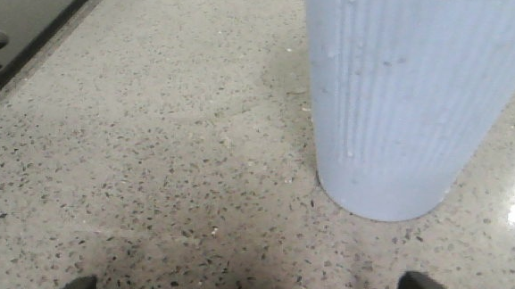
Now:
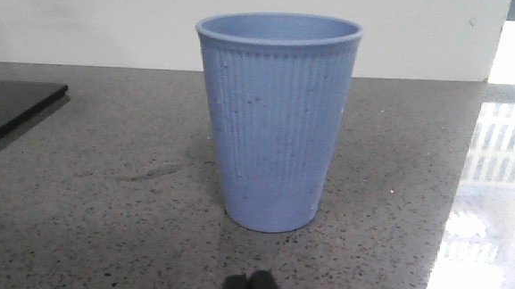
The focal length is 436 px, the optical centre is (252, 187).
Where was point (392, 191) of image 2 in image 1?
out of view
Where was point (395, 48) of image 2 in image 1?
out of view
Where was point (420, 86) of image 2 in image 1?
out of view
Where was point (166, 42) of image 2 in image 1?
out of view
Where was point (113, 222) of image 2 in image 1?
[177, 195]
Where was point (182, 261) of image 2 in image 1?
[267, 267]
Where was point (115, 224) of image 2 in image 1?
[179, 198]
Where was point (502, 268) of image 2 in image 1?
out of view
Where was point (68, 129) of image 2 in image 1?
[114, 37]
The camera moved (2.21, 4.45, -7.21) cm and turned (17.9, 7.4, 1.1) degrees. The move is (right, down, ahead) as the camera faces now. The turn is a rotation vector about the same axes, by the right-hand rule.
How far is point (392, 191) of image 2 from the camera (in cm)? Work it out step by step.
Same point in image 1: out of view, so can't triangulate
Estimated depth ≈ 29.6 cm
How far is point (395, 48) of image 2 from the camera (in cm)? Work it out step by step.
Same point in image 1: out of view, so can't triangulate
Estimated depth ≈ 52.7 cm
